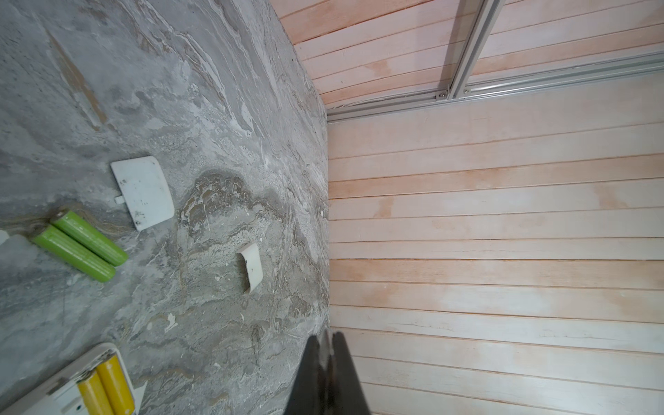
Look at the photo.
- distance from camera to the point at (53, 273)?
- 13.4 cm
- How much is the distance from the point at (535, 396) to the white battery cover at (143, 192)?
- 92.0 cm
- The white battery cover at (143, 192) vs the point at (443, 152), which is nearer the lens?
- the white battery cover at (143, 192)
- I want to know how far the point at (53, 273) is from the point at (443, 152).
- 79.0 cm
- What's the camera depth reading for the point at (325, 394)?
- 7.7 cm
- Let me know the depth of the point at (484, 146).
- 67.1 cm
- Based on this photo, what's the distance between the point at (158, 70) and the point at (325, 394)?
- 25.3 cm
- The point at (108, 18) is it farther from camera than the point at (158, 70)?
- no
